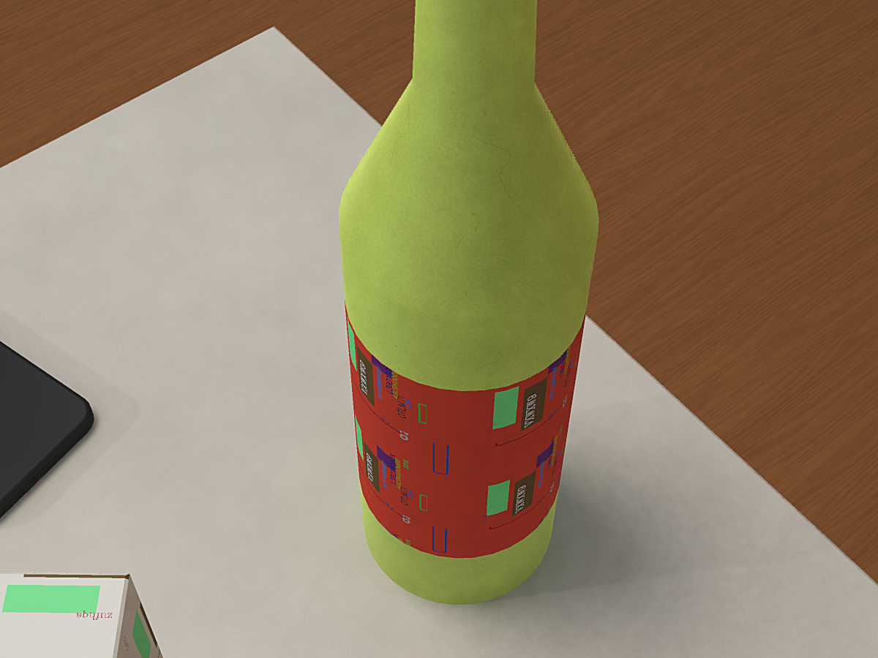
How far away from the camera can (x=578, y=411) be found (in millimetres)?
583

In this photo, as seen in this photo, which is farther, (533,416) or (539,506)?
(539,506)

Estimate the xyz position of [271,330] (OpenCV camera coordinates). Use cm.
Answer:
(-7.4, 0.1, 60.6)

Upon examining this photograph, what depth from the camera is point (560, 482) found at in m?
0.562

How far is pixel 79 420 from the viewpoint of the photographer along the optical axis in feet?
1.866

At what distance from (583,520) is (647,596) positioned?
0.131ft

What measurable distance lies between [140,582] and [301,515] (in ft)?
0.222

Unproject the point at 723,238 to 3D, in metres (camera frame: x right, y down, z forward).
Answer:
(0.347, -0.110, 1.677)

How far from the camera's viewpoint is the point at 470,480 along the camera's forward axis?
1.484 feet

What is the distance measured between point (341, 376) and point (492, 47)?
282 mm

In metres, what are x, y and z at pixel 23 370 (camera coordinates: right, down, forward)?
(-0.176, 0.018, 0.583)

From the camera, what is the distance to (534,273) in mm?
377

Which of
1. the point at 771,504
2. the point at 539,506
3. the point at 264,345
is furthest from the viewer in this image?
the point at 264,345

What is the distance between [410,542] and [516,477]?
60 millimetres

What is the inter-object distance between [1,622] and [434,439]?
151 mm

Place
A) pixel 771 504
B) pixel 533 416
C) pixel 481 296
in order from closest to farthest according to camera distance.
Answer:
pixel 481 296
pixel 533 416
pixel 771 504

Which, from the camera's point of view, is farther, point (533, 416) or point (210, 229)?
point (210, 229)

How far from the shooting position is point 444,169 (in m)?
0.358

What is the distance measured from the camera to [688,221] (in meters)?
1.693

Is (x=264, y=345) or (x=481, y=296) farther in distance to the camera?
(x=264, y=345)

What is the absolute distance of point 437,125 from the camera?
13.90 inches

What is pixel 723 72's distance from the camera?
1.847 meters

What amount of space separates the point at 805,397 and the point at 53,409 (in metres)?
1.127
